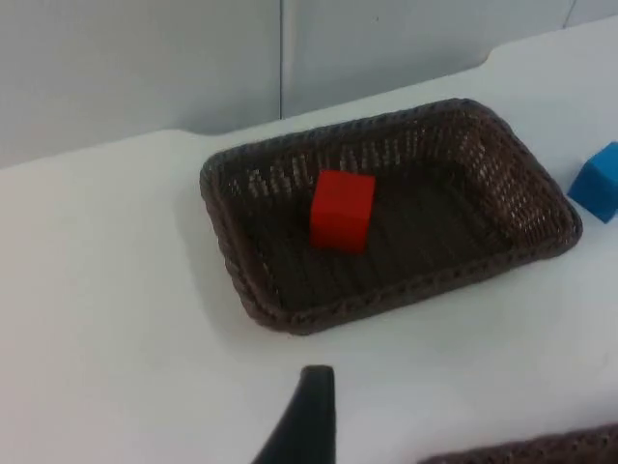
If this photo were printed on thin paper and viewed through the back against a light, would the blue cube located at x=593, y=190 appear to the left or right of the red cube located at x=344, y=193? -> left
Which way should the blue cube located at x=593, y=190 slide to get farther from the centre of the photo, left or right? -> right
